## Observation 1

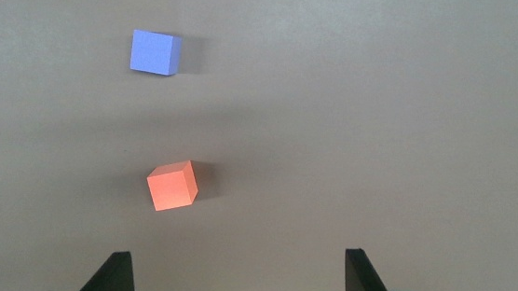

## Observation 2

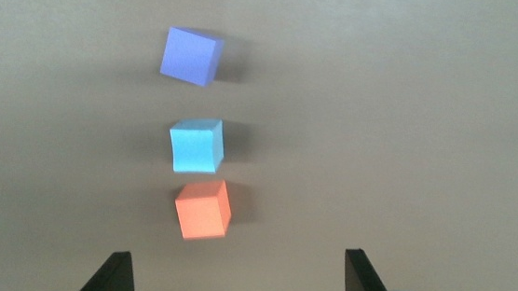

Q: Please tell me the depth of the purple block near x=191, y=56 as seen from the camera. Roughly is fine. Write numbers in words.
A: four hundred seventy-two millimetres
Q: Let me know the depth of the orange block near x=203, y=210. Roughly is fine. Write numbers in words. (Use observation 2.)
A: five hundred twenty millimetres
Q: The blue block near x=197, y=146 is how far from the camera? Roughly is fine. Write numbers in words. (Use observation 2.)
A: four hundred ninety-seven millimetres
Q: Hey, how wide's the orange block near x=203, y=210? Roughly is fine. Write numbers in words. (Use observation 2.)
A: eighty-five millimetres
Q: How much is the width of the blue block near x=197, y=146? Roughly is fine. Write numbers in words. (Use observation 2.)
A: seventy-six millimetres
